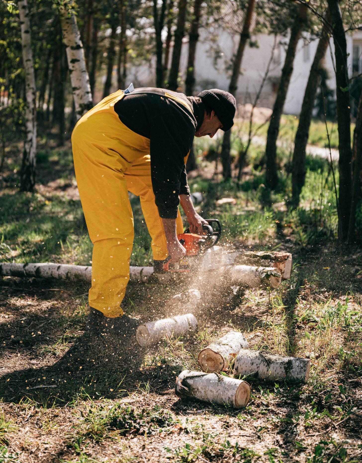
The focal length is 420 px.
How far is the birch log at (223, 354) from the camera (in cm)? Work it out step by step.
Edges: (200, 368), (245, 339)
Real span ~ 35.2 cm
Span in pixels = sqrt((245 - 200)**2 + (368 - 339)**2) = 54 px
Depth = focal length * real span / span in pixels = 420 * 35.2 / 54 = 273.8 cm
